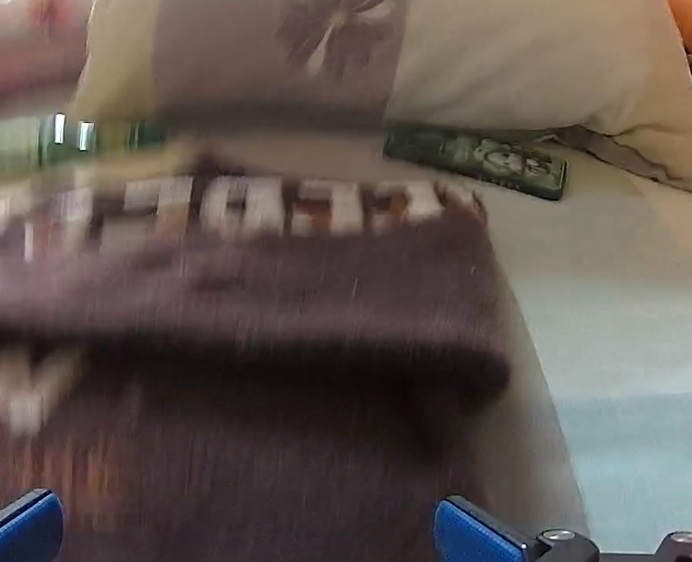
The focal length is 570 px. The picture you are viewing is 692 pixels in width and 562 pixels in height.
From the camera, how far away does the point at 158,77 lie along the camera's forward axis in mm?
536

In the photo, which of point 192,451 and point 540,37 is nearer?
point 192,451

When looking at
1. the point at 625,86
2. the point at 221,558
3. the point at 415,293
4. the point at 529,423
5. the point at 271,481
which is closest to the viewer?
the point at 221,558

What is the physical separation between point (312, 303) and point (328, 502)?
0.382ft

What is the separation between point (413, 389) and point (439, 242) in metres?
0.132

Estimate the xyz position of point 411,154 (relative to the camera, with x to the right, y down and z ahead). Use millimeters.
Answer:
(64, -121, 547)

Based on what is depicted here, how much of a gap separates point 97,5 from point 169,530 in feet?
1.979

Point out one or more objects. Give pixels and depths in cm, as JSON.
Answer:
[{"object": "green pack", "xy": [482, 164], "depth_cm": 53.8}, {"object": "pillow", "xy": [389, 8], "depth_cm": 51.3}]

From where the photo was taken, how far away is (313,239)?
14.55 inches

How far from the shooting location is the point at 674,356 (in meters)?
0.328

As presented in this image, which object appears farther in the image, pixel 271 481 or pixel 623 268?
pixel 623 268

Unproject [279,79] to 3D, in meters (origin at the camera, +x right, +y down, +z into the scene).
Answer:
(-0.057, -0.193, 0.529)

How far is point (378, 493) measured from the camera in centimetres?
22.0

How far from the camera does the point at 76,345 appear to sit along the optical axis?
0.925 feet

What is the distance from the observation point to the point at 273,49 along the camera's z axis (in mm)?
522

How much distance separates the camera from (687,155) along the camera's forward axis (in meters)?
0.509

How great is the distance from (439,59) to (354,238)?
24.2 centimetres

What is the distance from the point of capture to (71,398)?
260 millimetres
